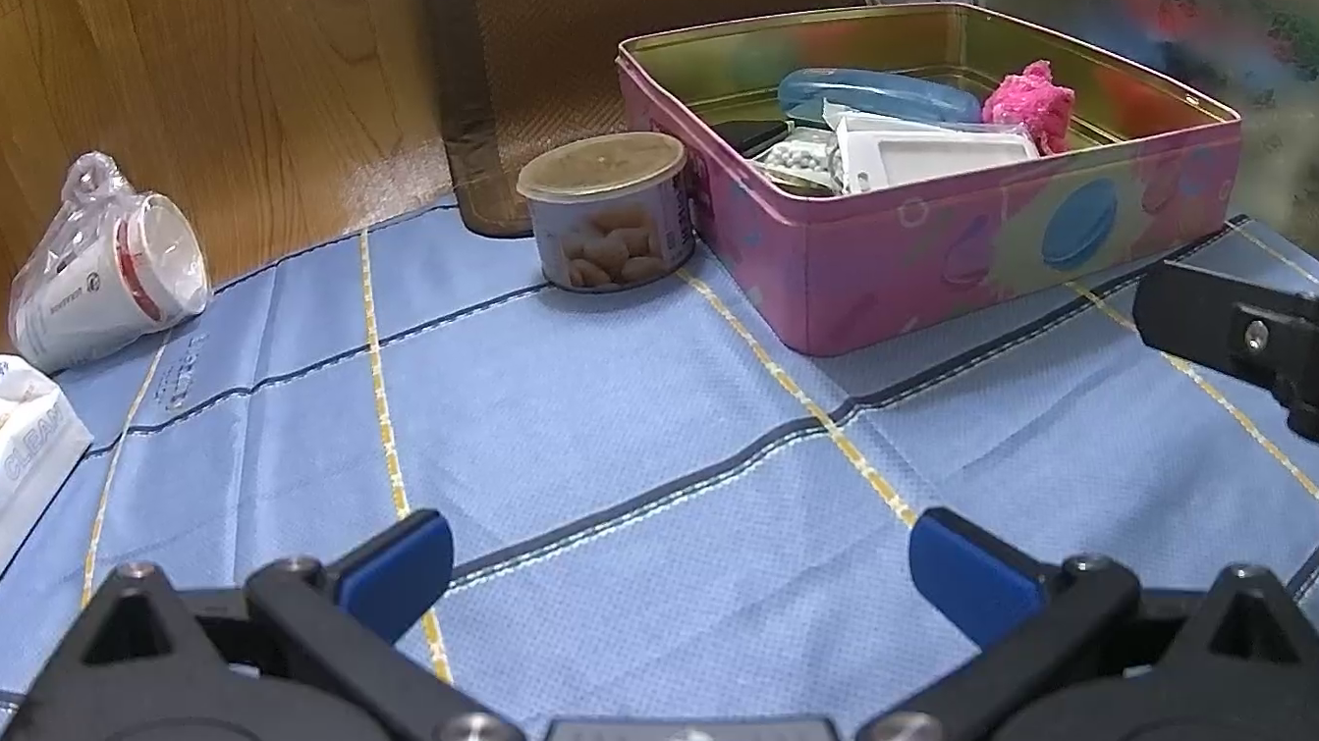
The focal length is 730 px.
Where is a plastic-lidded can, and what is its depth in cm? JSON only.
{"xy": [610, 200], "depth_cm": 31.4}
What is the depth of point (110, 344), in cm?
35.5
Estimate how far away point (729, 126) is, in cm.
44.6
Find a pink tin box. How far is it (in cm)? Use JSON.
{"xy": [839, 276], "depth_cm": 26.0}
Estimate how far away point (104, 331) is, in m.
0.35
